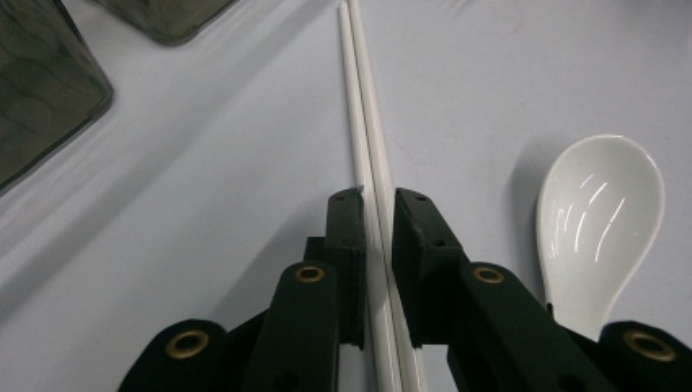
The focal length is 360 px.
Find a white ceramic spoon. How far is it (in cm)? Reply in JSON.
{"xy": [599, 213], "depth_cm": 11.3}
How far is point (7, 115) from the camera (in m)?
0.098
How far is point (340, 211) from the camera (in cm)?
8.8
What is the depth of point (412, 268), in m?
0.080
